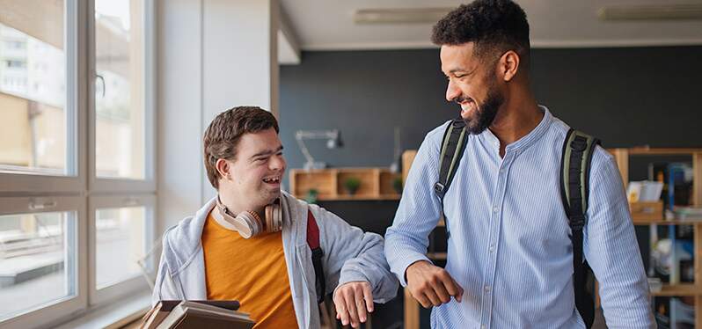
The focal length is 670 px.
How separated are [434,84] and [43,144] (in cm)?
532

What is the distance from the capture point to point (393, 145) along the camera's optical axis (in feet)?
24.3

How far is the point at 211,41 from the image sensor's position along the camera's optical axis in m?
4.01

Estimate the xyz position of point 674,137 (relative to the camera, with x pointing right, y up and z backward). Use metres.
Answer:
(3.57, 0.30, -7.36)

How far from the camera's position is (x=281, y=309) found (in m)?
1.82

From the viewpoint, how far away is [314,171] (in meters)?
7.11

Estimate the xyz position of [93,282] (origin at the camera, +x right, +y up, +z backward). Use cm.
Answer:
(-112, -52, -290)

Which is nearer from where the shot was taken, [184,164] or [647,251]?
[184,164]

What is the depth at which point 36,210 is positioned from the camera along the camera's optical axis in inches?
95.4

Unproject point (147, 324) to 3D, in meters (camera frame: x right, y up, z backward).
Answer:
(-0.42, -0.33, -1.38)

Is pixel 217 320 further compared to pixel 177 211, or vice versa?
pixel 177 211

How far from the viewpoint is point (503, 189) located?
158cm

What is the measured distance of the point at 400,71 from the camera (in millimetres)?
7422

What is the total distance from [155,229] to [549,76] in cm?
507

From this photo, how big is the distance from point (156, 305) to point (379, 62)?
6065 millimetres

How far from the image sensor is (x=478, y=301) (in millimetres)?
1566

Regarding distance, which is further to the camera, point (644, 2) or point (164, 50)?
point (644, 2)

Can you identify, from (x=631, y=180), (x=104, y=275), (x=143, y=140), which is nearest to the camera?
(x=104, y=275)

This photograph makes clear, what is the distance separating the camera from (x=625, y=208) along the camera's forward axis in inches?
59.4

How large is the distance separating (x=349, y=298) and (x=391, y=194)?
18.5ft

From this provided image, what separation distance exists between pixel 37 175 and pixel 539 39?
5.93 meters

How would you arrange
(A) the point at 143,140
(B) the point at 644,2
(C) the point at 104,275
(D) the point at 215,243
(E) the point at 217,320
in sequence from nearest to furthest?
(E) the point at 217,320 < (D) the point at 215,243 < (C) the point at 104,275 < (A) the point at 143,140 < (B) the point at 644,2

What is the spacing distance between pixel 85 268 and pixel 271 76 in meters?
1.73
